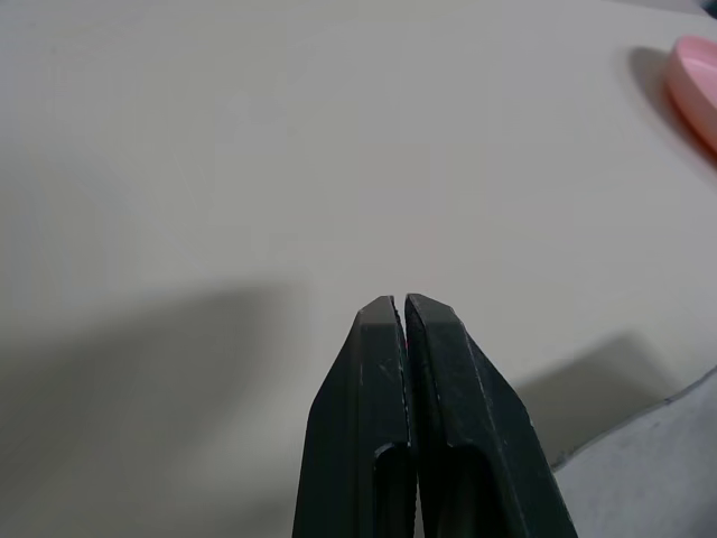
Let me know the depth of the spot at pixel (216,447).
About 10.9 cm.
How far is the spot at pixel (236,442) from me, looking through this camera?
About 11.2 cm.
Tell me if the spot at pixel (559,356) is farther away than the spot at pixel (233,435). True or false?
True.
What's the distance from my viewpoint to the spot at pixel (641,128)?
About 31.9 cm.
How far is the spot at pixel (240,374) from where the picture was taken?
About 12.3 cm.
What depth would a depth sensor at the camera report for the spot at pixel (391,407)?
About 6.1 cm.
